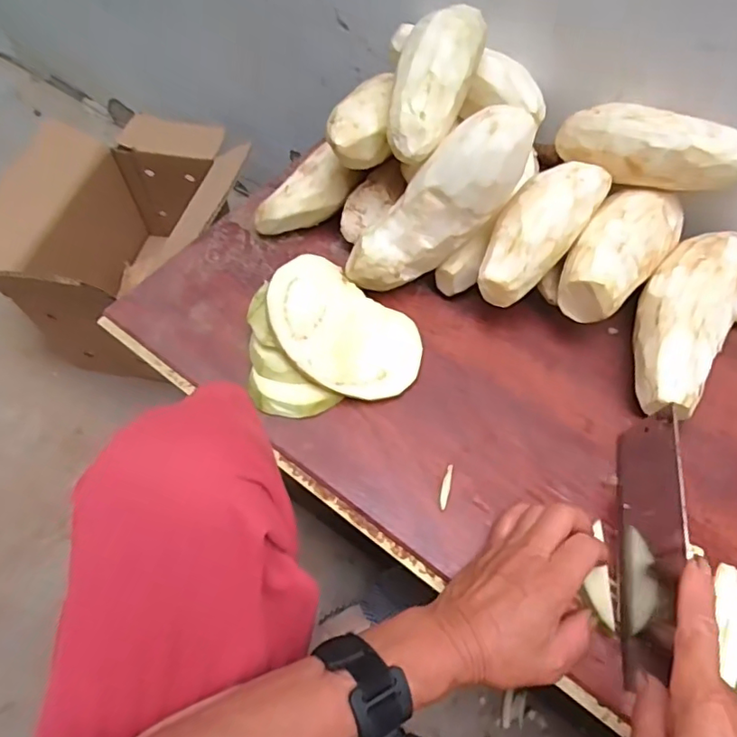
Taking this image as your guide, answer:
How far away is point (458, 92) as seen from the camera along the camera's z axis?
452 millimetres

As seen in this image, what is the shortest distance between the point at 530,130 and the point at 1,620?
0.810 meters

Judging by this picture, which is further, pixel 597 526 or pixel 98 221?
pixel 98 221

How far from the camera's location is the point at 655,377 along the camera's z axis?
44.8cm

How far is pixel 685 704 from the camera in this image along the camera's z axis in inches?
10.77

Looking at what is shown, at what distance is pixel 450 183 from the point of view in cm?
43.6

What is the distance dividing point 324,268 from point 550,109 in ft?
0.890

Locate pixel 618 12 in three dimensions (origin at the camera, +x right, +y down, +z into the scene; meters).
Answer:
(0.207, -0.295, 0.467)

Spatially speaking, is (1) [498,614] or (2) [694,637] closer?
(2) [694,637]

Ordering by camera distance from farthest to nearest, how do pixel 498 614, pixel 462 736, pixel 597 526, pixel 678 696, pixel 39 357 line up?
pixel 39 357 → pixel 462 736 → pixel 597 526 → pixel 498 614 → pixel 678 696

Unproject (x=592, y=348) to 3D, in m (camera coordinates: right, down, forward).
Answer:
(0.201, -0.018, 0.509)

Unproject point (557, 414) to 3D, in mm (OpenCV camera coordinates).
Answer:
(158, 38, 473)

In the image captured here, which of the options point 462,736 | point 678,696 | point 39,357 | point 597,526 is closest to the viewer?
point 678,696

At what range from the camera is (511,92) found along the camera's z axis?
502 millimetres

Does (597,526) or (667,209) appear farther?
(667,209)

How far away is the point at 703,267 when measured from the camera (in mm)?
464

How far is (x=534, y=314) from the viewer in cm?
52.1

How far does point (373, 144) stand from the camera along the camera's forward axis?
1.528 ft

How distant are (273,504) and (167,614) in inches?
2.85

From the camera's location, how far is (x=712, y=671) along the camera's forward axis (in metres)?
0.280

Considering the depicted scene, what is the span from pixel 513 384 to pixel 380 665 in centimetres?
25.6

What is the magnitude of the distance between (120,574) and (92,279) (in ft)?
1.945

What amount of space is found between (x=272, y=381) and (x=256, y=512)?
0.183 metres
